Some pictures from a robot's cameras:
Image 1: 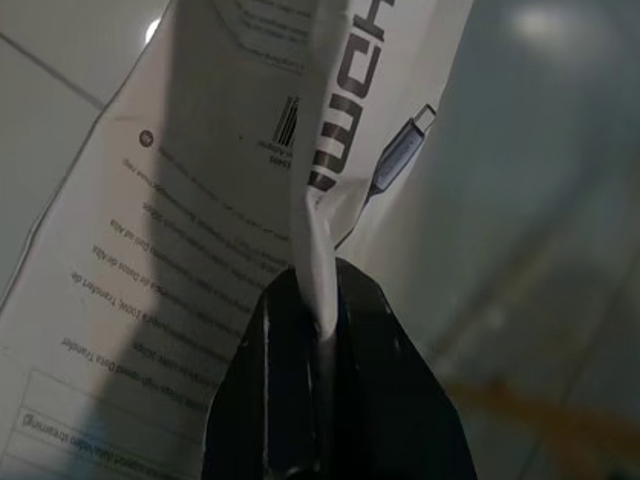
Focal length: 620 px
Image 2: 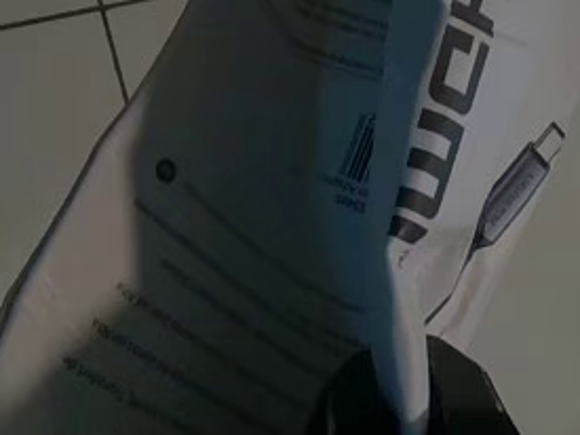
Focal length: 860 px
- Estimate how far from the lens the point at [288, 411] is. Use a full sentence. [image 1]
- The point at [288, 411] sits 0.070 m from the camera.
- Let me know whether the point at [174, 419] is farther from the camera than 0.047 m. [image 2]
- yes
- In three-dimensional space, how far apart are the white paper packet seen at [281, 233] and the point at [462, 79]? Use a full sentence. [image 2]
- A string stretched from the white paper packet seen at [281, 233] to the point at [462, 79] would measure 0.036 m.
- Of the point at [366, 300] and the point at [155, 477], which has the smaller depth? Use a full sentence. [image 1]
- For the point at [366, 300] versus the point at [155, 477], closer to the camera is the point at [366, 300].
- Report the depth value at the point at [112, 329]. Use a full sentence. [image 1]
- Along the camera's viewing axis, the point at [112, 329] is 0.106 m out.
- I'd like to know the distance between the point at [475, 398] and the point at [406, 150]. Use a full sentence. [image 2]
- In the real scene, the point at [475, 398] and the point at [406, 150] are separated by 0.027 m, point to point.
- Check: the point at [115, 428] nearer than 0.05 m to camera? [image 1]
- no
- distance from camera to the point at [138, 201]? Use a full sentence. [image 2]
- Relative to the camera, the point at [138, 201] sits at a depth of 0.115 m.
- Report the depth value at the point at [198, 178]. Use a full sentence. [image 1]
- The distance from the camera to the point at [198, 178] is 0.119 m.
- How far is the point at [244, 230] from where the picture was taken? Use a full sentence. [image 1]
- The point at [244, 230] is at a depth of 0.124 m.
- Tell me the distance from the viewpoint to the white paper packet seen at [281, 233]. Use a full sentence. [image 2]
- The white paper packet seen at [281, 233] sits 0.120 m from the camera.
